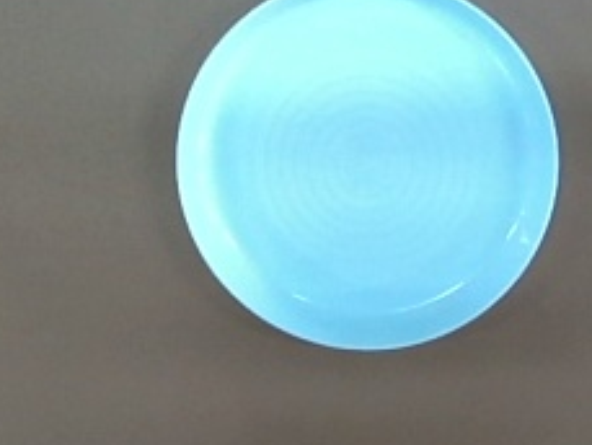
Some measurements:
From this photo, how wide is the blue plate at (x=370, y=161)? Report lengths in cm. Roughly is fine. ~18 cm.
